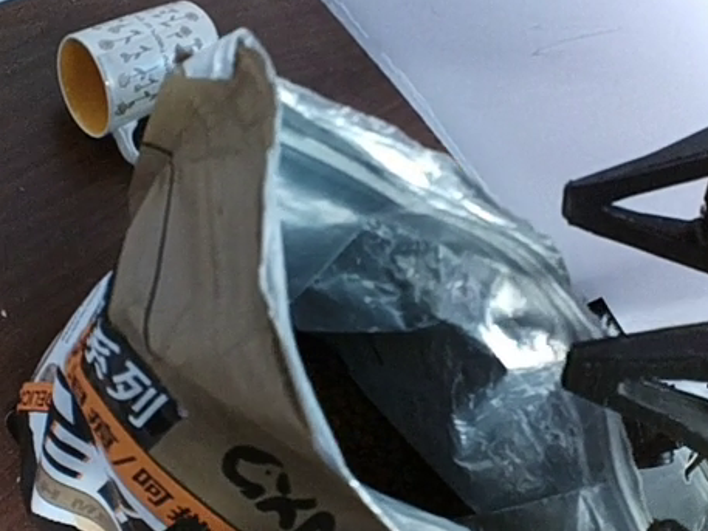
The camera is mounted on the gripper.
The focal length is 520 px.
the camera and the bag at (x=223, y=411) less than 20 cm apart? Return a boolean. true
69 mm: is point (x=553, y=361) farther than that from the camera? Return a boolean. true
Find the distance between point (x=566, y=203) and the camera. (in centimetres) 17.0 cm
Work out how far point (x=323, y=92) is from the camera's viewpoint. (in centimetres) 57.0 cm
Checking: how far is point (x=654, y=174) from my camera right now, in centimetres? 14.8 cm
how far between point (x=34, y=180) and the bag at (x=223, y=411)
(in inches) 14.4 in
